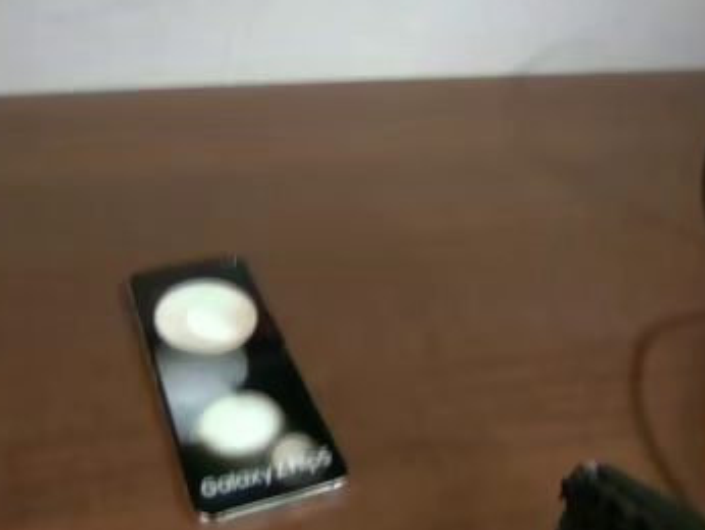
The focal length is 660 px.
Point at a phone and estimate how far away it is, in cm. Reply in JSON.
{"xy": [261, 461], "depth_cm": 29.7}
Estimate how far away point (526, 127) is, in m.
0.592
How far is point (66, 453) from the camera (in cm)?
29.6
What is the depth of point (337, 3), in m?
0.606
